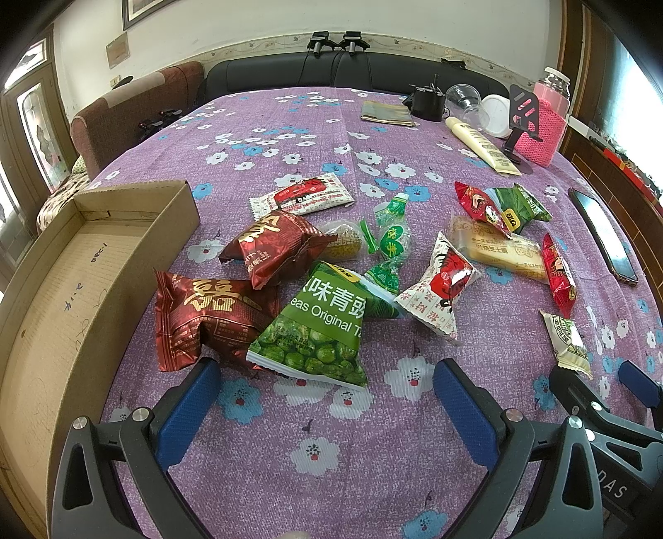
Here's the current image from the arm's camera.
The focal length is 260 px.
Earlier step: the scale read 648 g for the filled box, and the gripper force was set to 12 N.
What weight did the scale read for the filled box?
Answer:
The scale read 648 g for the filled box.
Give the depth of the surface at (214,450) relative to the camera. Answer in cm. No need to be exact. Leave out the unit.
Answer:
9
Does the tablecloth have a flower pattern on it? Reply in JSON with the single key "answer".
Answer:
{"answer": "yes"}
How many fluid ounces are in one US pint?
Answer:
16 fluid ounces
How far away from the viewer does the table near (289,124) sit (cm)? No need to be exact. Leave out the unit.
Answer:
30
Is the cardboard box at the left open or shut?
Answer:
Open
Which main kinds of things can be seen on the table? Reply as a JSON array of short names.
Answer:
["snack packets", "cardboard box", "phone", "tablecloth", "pink-capped bottle", "black pen holder"]
